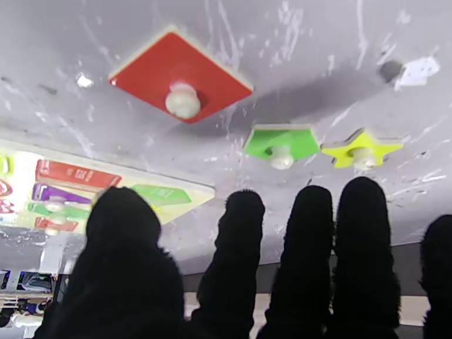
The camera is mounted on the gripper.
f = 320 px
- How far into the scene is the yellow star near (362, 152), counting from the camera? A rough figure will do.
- The depth of the yellow star near (362, 152) is 18 centimeters.
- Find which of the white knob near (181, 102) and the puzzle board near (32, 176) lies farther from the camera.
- Between the puzzle board near (32, 176) and the white knob near (181, 102), the one that lies farther from the camera is the puzzle board.
